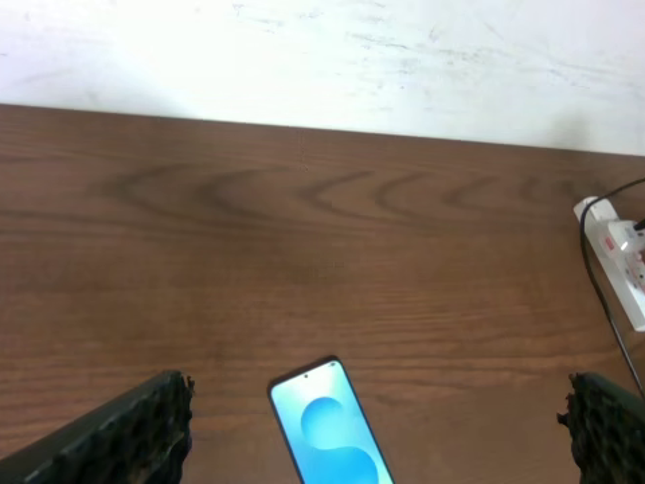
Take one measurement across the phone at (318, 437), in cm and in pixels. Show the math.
Physical size ≈ 7.3 cm
Edges: (289, 450), (364, 418)
Size in pixels = sqrt((364 - 289)^2 + (450 - 418)^2) = 82 px
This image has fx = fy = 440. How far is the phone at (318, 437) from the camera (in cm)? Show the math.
Depth = focal length * physical size / size in pixels = 440 * 7.3 / 82 = 39.2 cm
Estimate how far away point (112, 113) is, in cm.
47.9
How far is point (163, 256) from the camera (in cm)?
42.6
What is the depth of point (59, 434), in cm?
6.7
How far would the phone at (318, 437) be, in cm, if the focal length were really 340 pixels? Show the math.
Depth = focal length * physical size / size in pixels = 340 * 7.3 / 82 = 30.3 cm
